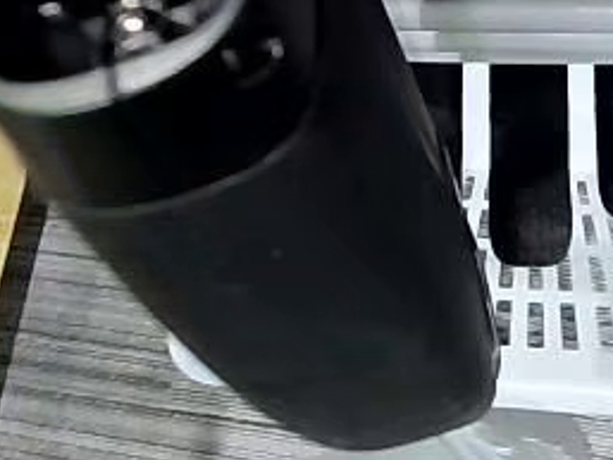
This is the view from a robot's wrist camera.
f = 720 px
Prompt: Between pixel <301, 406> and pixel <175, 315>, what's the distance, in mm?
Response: 22 millimeters

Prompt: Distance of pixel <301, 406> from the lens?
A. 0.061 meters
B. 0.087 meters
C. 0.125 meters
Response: B

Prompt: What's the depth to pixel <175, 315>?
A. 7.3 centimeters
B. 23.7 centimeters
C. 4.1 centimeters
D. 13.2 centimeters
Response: A

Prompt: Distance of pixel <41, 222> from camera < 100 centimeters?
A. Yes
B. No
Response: A

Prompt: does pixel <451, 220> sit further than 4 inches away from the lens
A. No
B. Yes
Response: A

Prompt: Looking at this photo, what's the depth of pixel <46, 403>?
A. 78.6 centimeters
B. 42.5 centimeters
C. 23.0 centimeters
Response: A

